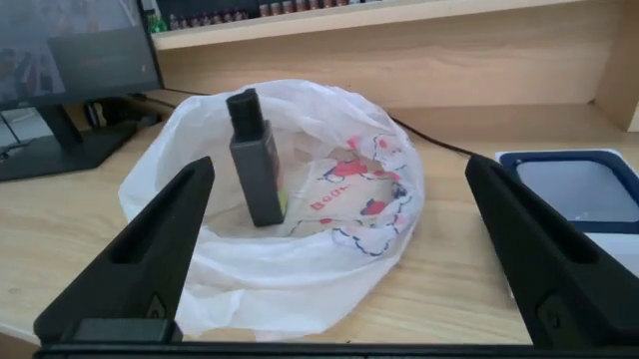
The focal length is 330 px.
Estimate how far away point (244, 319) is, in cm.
23.2
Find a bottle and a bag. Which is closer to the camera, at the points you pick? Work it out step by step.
Bottle: pixel (254, 151), depth ≈ 31.6 cm
Bag: pixel (283, 277), depth ≈ 25.9 cm
Depths: 25.9 < 31.6
Closer: bag
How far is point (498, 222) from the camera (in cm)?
10.1
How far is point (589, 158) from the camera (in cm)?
26.3
